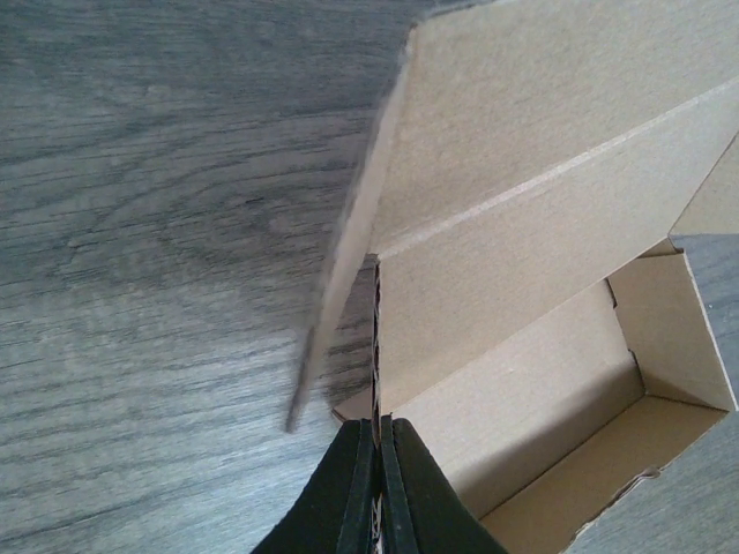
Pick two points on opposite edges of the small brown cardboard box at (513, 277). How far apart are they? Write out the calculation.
Physical size: about 17.5 cm
Edges: (326, 277), (692, 277)
Apparent size = 692 - 326 = 366 px
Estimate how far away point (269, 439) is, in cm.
20.3
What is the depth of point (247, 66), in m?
0.205
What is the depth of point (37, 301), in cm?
17.5
